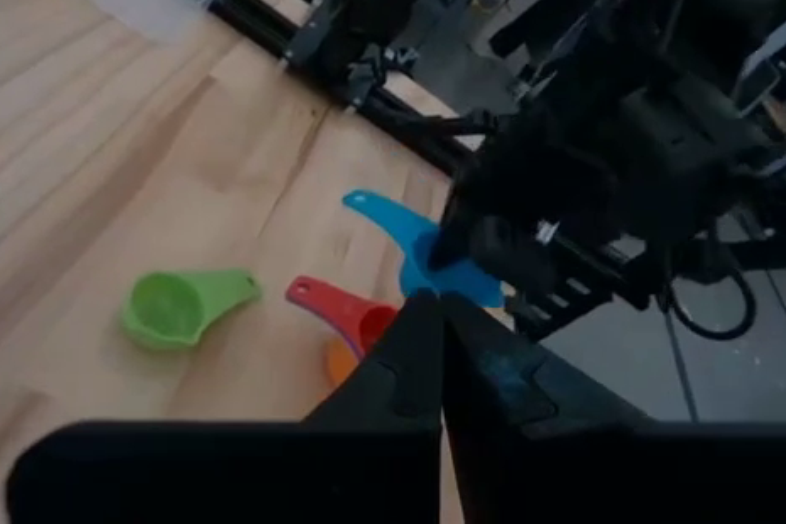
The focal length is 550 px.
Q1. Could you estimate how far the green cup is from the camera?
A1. About 17 inches

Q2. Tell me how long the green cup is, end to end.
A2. About 3 inches

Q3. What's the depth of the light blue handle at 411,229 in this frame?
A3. About 16 inches

